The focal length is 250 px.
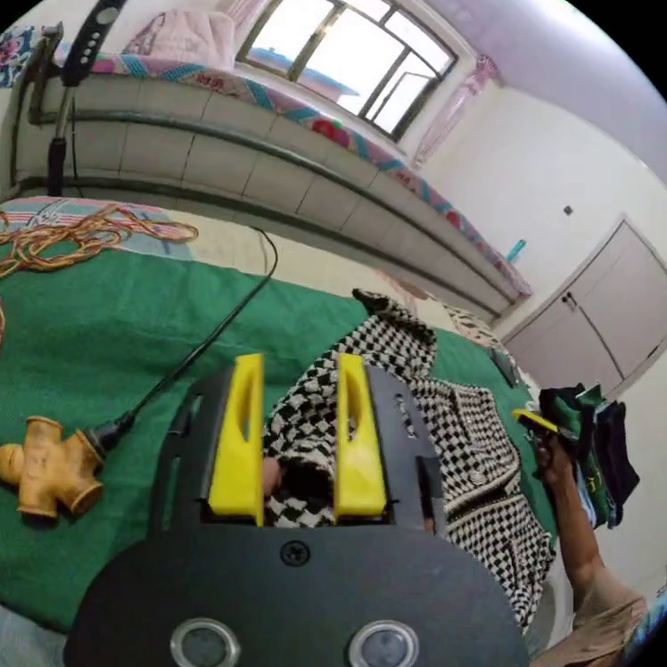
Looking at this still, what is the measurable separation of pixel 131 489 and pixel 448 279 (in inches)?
78.46

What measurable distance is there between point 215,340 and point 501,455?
670 millimetres

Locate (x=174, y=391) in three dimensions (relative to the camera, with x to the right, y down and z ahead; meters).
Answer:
(-0.189, 0.067, 0.253)

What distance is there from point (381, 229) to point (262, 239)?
2.759 feet

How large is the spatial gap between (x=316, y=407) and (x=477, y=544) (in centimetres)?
40.2

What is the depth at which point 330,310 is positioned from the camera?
1.643 feet

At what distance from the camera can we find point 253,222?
3.279 feet

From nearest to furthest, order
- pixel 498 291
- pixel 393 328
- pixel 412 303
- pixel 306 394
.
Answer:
pixel 306 394, pixel 393 328, pixel 412 303, pixel 498 291

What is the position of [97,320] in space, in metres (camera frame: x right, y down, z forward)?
(-0.298, -0.026, 0.230)

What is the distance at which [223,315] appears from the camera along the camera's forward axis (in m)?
0.342

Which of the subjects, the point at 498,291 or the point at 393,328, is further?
the point at 498,291

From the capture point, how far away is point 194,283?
14.08 inches

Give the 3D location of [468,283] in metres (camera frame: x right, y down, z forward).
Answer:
(1.098, -0.423, 1.885)

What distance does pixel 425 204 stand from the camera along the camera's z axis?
1.210 m

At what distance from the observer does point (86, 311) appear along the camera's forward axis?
225mm

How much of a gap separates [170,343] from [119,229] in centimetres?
31.4

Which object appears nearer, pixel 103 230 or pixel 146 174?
pixel 103 230

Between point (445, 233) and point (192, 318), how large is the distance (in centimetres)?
152.2

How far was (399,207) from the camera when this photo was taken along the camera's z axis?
118.1cm

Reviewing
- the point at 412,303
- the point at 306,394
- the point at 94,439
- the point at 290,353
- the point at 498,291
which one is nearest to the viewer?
the point at 94,439

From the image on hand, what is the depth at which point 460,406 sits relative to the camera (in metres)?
0.523

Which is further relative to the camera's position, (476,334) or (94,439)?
(476,334)

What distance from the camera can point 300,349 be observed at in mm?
395
